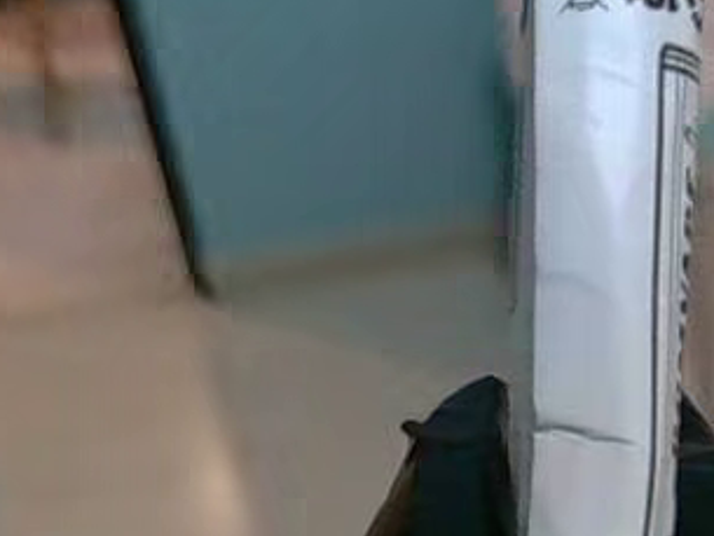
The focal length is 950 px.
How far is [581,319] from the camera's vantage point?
2.54 inches

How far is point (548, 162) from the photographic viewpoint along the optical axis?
6.6 cm

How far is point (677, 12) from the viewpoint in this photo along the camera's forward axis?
0.07 metres

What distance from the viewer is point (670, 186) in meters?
0.07

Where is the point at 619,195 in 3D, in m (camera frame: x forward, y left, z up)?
(0.065, -0.018, 0.005)

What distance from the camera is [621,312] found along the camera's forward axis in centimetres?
6.4

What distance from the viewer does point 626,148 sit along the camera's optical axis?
0.213 feet

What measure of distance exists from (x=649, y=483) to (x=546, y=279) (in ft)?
0.05

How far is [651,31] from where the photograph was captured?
0.07 meters

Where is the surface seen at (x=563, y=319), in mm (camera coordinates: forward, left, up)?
(65, -14, -4)

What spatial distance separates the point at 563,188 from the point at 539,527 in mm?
24

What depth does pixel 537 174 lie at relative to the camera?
0.07m

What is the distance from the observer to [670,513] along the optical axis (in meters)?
0.06

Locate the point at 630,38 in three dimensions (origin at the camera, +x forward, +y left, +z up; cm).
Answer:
(6.5, -1.9, 1.6)
